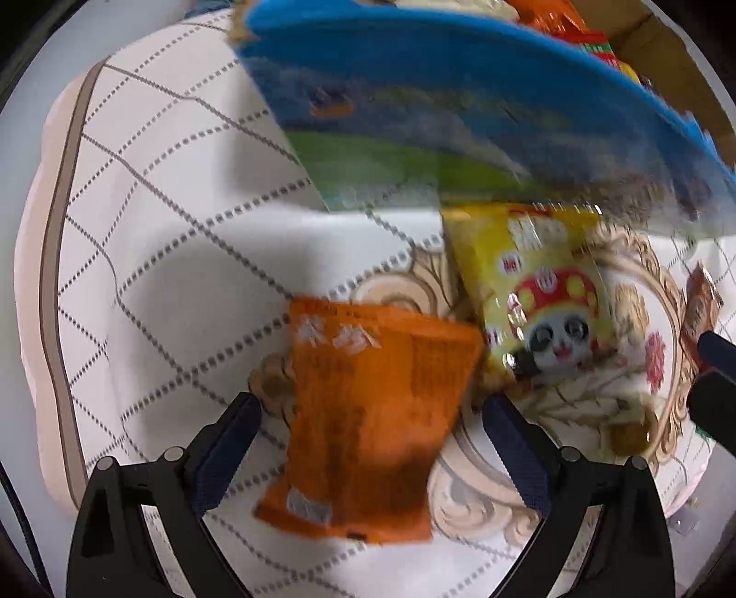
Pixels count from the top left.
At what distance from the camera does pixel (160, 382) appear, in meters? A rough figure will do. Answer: 0.11 meters
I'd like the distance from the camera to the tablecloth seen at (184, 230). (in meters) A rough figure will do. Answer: 0.11 meters
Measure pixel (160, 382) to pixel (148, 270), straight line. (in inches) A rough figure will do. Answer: 2 inches
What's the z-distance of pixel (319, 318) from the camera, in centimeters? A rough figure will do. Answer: 11 centimeters
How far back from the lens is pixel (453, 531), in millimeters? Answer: 101 millimeters
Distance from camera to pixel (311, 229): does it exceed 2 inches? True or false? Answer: true
